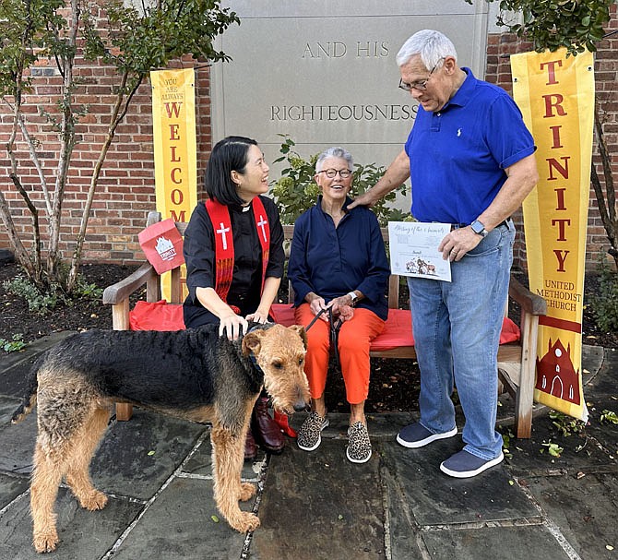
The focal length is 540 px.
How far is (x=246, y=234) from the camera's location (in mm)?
3049

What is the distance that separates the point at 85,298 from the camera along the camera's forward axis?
5520 mm

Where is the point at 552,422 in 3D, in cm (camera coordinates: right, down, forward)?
(154, 91, 343)

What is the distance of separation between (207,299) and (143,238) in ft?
4.49

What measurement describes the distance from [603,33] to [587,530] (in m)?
2.59

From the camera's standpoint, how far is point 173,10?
4523mm

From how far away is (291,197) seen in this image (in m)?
4.39

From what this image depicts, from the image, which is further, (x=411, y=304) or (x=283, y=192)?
(x=283, y=192)

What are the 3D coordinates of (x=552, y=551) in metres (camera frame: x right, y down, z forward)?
(1.05, 1.17, 2.33)

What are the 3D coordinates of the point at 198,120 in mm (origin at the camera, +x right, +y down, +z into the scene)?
(-1283, -1857, 6281)

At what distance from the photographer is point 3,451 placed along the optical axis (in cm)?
308

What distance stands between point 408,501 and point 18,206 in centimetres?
608

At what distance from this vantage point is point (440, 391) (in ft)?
10.3

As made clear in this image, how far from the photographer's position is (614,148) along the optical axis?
5969 mm

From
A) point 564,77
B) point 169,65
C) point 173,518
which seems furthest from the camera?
point 169,65

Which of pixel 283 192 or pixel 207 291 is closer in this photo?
pixel 207 291

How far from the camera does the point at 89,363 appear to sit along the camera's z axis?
2.33 meters

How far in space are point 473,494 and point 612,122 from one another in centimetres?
491

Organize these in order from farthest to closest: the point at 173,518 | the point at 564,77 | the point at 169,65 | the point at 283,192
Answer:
1. the point at 169,65
2. the point at 283,192
3. the point at 564,77
4. the point at 173,518

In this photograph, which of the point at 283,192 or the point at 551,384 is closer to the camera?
the point at 551,384

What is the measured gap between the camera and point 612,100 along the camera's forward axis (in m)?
5.80

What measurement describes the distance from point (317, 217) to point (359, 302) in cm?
60

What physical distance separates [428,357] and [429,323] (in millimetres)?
216
